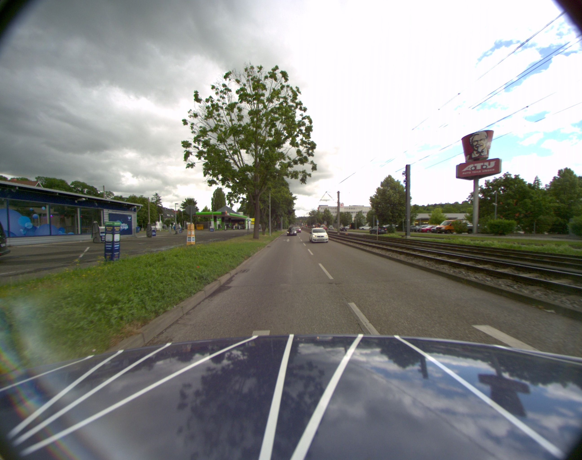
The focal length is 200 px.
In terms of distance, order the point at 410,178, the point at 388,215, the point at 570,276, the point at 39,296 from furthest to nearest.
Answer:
1. the point at 388,215
2. the point at 410,178
3. the point at 570,276
4. the point at 39,296

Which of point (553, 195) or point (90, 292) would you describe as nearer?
point (90, 292)

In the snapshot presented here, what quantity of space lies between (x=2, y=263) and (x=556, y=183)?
5848cm

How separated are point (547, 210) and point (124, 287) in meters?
44.5

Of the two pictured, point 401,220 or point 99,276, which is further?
point 401,220

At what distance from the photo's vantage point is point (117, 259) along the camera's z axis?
23.4ft

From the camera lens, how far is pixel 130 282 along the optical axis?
4.69 m

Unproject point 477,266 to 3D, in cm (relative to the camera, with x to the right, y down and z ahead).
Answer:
(701, 131, 774)

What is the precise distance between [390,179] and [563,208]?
80.2 ft

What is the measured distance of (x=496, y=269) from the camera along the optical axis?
706 cm

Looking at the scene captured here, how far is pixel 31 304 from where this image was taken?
352cm

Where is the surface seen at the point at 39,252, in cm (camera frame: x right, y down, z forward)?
(-1524, 122, 1234)

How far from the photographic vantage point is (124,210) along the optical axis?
23303 mm

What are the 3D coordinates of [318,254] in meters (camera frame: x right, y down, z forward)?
(1.66, 1.40, 12.92)

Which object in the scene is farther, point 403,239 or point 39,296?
point 403,239

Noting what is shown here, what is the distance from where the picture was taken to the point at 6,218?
42.2ft

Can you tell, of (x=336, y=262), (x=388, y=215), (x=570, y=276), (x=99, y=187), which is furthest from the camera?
(x=388, y=215)

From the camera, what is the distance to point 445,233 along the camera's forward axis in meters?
32.9

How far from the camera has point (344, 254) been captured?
12567mm

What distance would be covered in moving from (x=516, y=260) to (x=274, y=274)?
11.2 metres

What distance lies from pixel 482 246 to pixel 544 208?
2689cm

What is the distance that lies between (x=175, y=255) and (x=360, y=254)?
9.71 metres

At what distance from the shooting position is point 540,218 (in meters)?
29.8
